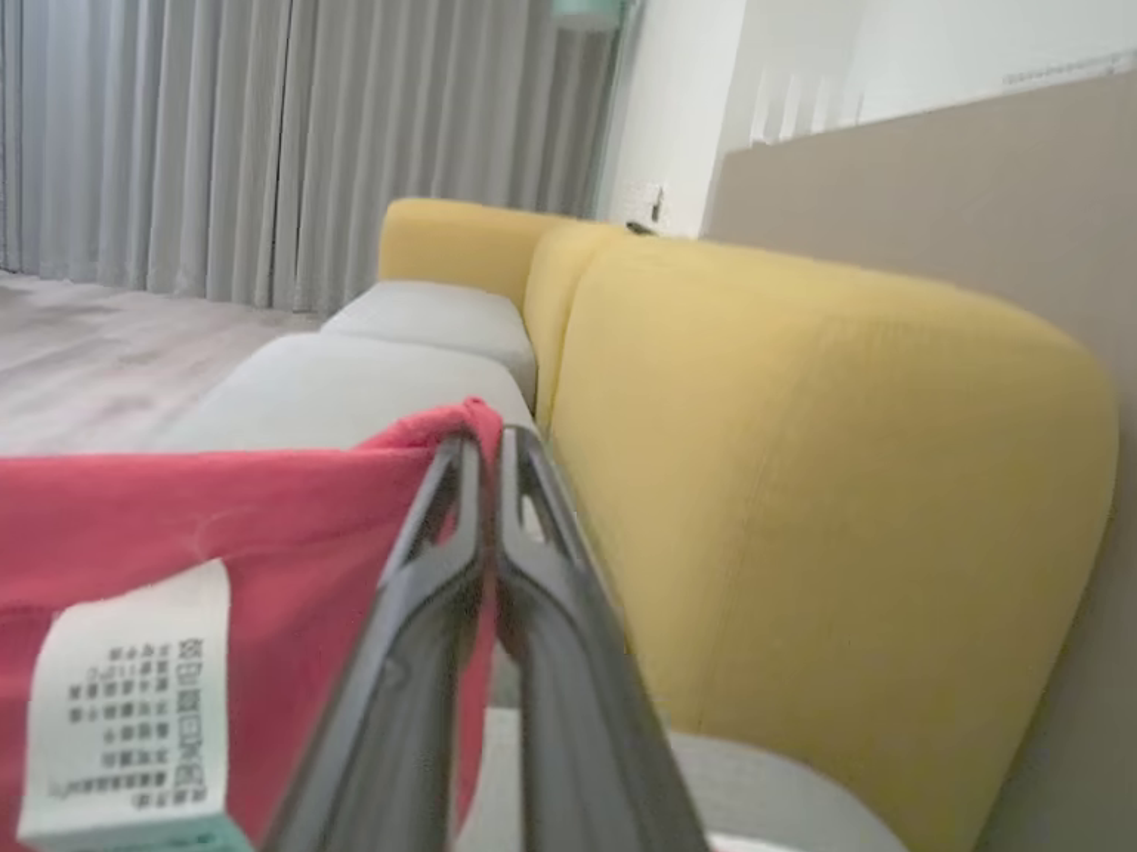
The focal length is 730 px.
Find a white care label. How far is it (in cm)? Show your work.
Location: (123, 795)
Opposite edges: (28, 730), (227, 713)
Size in pixels = √((227 − 28)² + (730 − 713)²) = 200 px
Real size ≈ 2.5 cm
Depth = focal length × real size ÷ size in pixels = 730 × 2.5 ÷ 200 = 9.1 cm
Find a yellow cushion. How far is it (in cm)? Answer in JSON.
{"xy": [833, 435], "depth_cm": 51.9}
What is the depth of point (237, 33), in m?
3.399
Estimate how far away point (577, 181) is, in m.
3.548
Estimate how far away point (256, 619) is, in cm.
10.0
